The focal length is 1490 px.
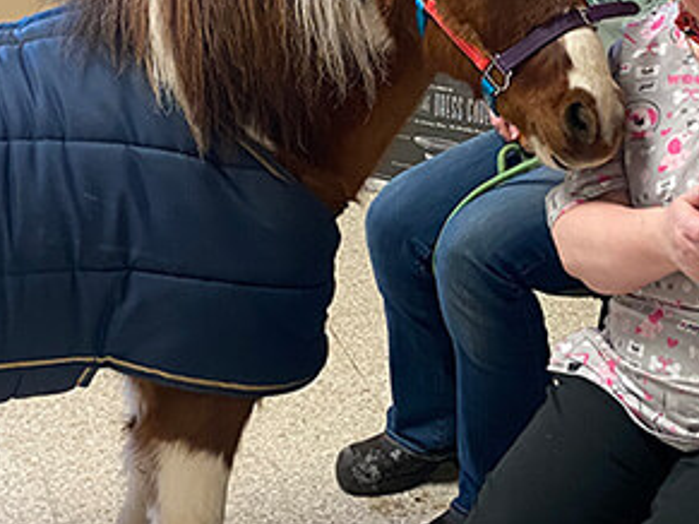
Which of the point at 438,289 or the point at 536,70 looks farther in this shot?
the point at 438,289

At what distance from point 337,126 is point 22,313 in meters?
0.44

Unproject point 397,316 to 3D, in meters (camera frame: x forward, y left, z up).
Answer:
(2.35, -0.08, -0.08)

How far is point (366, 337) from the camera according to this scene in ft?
10.1

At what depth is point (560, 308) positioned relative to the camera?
10.5ft

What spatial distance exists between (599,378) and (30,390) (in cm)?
71

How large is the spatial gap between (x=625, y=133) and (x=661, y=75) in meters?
0.07

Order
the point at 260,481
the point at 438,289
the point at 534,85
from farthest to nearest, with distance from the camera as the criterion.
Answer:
the point at 260,481
the point at 438,289
the point at 534,85

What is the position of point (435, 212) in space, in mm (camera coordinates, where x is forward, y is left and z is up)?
(2232, -130, 74)

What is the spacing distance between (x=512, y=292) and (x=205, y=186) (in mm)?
489

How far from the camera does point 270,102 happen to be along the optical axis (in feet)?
5.90

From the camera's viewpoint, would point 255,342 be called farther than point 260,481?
No

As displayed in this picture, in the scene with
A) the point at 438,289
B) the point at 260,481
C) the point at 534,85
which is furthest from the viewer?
the point at 260,481

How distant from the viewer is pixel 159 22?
1804mm

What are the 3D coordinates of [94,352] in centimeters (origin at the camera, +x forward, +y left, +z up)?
(183, 31, -11)

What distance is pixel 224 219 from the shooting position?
5.90 feet

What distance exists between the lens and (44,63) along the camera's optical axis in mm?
1824

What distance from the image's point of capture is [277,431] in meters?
2.72

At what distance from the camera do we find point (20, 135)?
69.4 inches

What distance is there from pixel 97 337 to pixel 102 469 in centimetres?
83

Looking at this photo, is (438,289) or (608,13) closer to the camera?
(608,13)

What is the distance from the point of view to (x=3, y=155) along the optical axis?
175 cm

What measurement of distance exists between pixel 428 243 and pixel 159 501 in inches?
22.3
